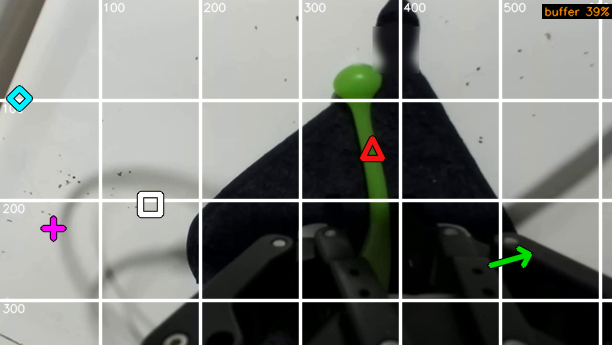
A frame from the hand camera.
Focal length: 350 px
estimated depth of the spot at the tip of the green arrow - 4.4 in
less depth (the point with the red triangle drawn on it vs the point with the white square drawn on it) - the point with the red triangle drawn on it
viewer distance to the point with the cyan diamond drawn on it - 7.0 in
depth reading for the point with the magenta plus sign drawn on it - 8.1 in
